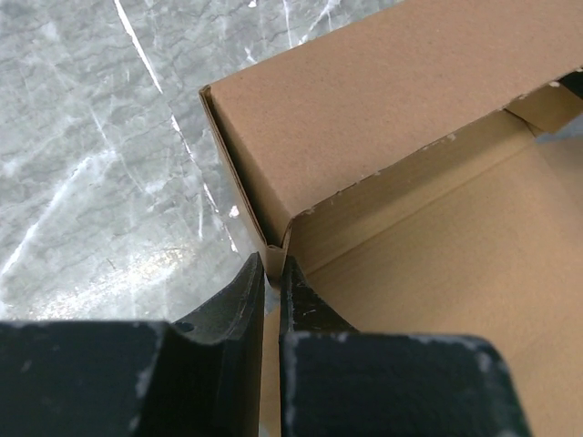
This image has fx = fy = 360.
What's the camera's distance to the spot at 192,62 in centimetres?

19.4 centimetres.

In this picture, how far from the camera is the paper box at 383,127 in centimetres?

12.5 centimetres.

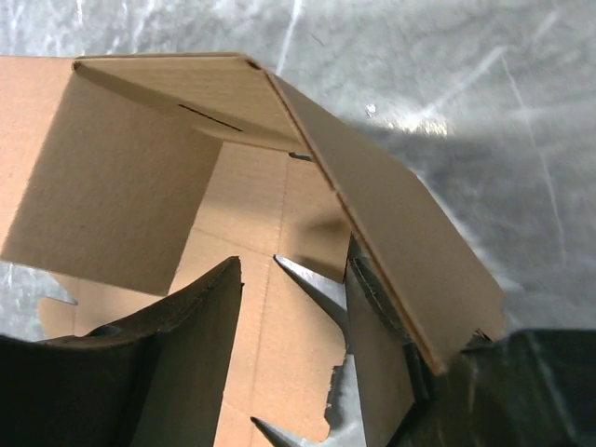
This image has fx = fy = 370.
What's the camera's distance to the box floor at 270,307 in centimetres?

17.7 centimetres.

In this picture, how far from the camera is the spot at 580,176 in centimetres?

10.6 centimetres.

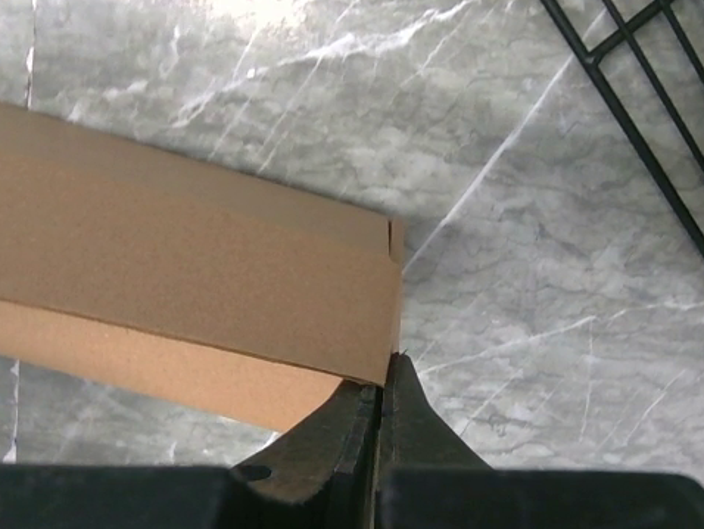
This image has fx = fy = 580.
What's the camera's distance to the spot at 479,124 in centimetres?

23.7 centimetres.

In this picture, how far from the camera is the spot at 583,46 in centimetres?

21.3 centimetres.

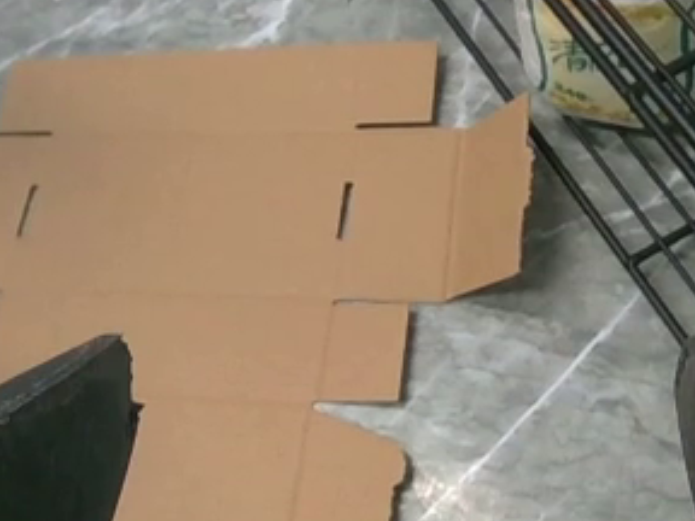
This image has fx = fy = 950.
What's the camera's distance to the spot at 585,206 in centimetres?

42.1 centimetres.

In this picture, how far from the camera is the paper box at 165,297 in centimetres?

47.0 centimetres.

